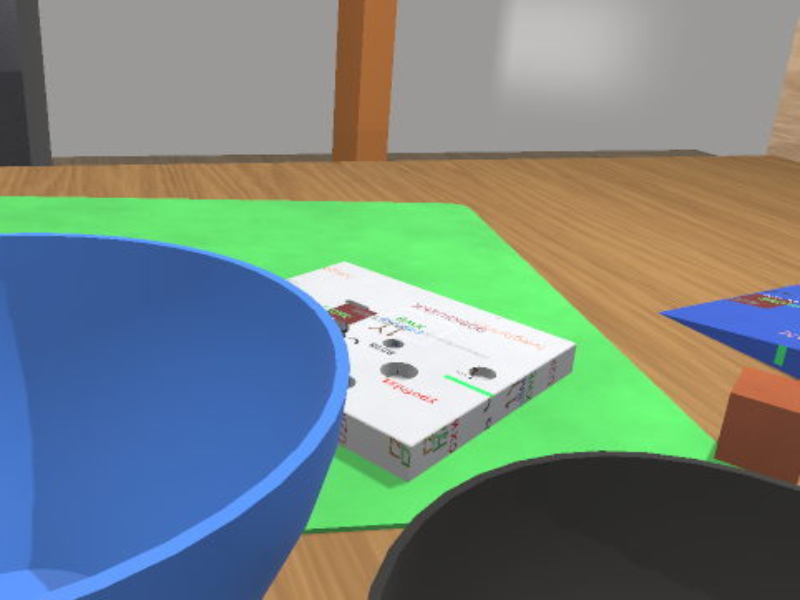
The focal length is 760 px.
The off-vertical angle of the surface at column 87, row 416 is 35°.
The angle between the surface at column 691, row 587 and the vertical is 48°.
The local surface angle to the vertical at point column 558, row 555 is 36°.
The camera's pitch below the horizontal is 22°.
